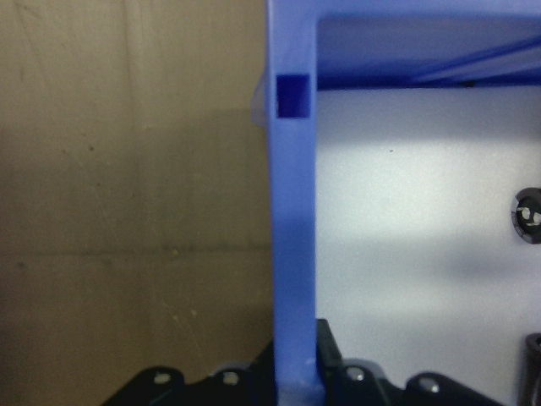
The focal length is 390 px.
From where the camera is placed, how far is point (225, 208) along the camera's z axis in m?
0.28

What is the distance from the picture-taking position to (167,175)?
10.57 inches

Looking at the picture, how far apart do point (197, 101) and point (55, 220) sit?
0.421 feet

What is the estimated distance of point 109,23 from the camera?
0.24m

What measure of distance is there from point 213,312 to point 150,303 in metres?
0.05

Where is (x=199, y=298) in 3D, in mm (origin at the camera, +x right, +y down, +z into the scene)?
(-55, 71, 292)

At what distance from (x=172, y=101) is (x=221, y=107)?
3.2 centimetres

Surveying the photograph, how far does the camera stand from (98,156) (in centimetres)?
26.2

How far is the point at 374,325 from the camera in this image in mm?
261

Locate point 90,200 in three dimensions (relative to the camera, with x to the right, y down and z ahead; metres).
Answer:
(-0.126, -0.001, 0.269)

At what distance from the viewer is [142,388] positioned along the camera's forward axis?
107 mm

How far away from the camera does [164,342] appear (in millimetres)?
297

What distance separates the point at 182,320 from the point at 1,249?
134 mm

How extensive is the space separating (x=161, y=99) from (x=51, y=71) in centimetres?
7.0

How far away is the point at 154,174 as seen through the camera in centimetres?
26.8

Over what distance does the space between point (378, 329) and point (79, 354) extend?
22.1 centimetres

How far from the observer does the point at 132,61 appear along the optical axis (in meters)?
0.25

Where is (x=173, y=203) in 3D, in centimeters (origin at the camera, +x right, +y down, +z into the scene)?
(-7.0, 0.1, 27.3)
